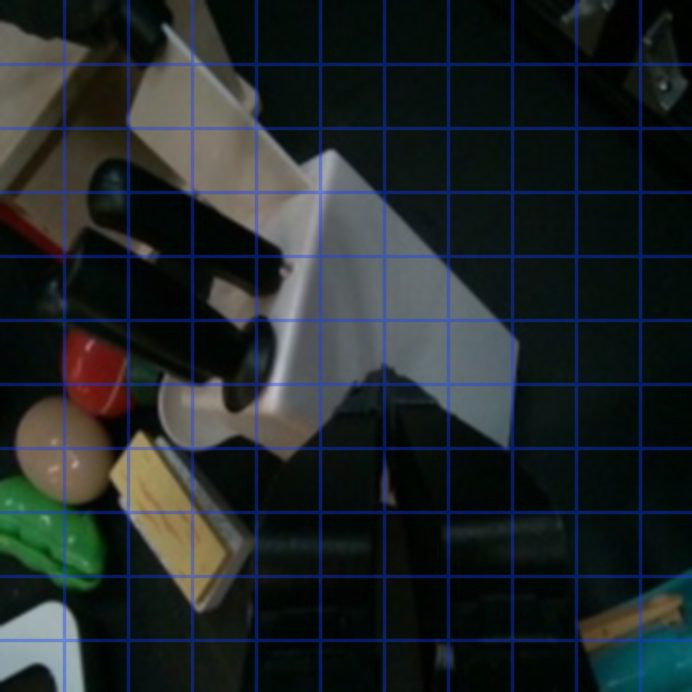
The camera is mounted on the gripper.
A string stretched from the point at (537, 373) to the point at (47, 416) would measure 28.4 centimetres.
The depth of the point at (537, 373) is 25.5 centimetres.
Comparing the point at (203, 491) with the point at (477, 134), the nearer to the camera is the point at (203, 491).
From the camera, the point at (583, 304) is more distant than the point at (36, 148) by 3.4 centimetres.
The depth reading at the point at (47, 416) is 26.5 centimetres.
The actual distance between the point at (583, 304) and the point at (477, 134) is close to 10.9 centimetres.
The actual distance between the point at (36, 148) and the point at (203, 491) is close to 15.8 centimetres.
